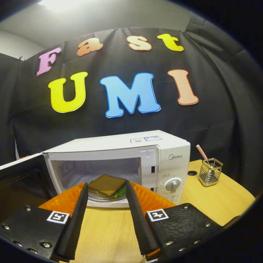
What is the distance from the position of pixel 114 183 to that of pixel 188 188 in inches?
11.04

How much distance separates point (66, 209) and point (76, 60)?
3.171ft

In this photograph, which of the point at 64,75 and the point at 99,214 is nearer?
the point at 99,214

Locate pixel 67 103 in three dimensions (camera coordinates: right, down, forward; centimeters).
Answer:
(-39.8, -21.4, 67.4)

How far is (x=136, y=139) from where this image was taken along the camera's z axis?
348mm

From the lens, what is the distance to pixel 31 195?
186mm

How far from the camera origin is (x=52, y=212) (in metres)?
0.05

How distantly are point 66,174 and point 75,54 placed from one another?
0.94 meters

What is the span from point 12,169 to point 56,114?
623 mm

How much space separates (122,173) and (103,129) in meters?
0.33

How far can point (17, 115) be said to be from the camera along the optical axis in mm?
646

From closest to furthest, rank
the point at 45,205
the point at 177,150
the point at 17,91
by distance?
the point at 45,205 < the point at 177,150 < the point at 17,91

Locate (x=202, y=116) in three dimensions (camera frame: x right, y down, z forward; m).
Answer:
(0.448, -0.109, 0.650)

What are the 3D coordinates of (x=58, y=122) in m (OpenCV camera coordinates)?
(-0.470, -0.070, 0.676)

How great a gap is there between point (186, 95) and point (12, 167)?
858 millimetres

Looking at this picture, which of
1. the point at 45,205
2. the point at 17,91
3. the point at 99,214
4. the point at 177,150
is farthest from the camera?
the point at 17,91

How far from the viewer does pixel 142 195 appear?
0.10 metres

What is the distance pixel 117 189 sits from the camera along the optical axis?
0.33 metres

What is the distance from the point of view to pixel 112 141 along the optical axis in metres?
0.36

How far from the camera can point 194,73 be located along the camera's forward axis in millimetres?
645

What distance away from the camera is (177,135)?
0.67 meters

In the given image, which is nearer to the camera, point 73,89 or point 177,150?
point 177,150

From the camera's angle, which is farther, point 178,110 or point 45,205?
point 178,110
